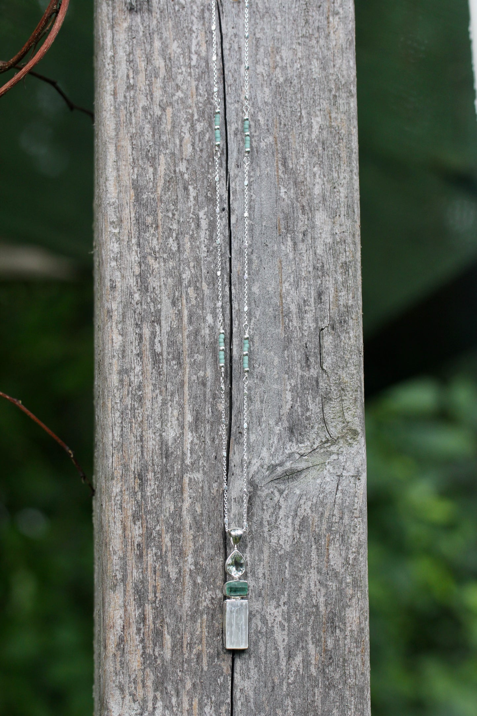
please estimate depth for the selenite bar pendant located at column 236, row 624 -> 248mm
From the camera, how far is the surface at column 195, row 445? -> 259mm
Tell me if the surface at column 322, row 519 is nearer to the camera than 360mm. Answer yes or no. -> yes
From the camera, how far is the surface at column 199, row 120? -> 268mm
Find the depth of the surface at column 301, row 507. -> 262mm
